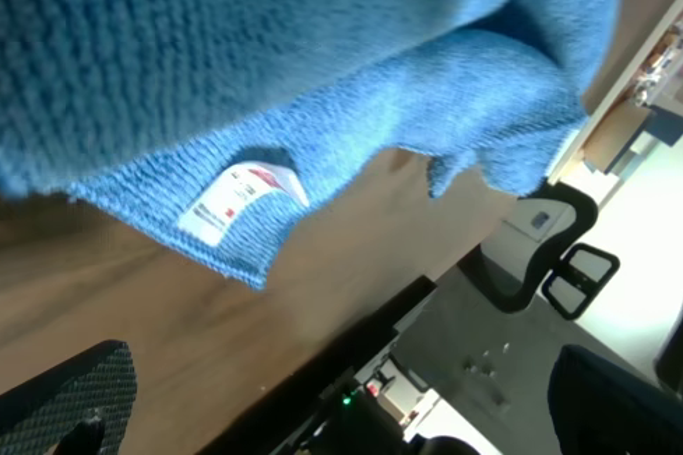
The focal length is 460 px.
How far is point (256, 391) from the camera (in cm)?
29.9
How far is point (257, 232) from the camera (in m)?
0.148
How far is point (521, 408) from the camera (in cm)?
309.6
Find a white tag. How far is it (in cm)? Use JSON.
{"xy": [247, 180], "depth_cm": 12.9}
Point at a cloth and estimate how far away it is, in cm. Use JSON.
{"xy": [133, 69], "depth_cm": 5.7}
